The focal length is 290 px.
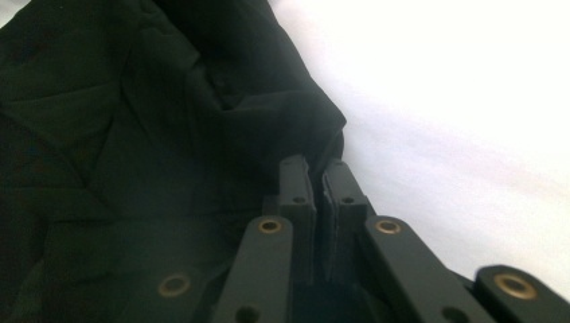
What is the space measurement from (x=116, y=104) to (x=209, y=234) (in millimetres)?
106

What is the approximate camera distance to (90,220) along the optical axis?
134 mm

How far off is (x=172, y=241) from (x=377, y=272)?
0.090 m

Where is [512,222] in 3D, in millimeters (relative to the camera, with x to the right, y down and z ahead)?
(98, 26, 124)

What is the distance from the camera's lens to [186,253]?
0.380ft

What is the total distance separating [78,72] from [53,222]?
3.87 inches

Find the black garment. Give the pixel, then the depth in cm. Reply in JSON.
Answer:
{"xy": [135, 135], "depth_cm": 16.2}

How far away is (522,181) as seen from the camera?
0.438 feet

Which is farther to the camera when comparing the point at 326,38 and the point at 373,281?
the point at 326,38

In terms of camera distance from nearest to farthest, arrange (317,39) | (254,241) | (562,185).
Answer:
(254,241)
(562,185)
(317,39)

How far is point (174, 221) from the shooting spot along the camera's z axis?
12.9 cm

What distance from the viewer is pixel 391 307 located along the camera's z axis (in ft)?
0.178

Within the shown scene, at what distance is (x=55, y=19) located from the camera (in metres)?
0.193

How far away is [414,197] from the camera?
13.2 cm

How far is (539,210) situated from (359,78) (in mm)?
106

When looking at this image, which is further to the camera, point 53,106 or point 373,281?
point 53,106

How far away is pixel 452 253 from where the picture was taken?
119 mm

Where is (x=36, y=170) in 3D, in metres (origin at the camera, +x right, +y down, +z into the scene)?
(-0.130, 0.005, 0.153)
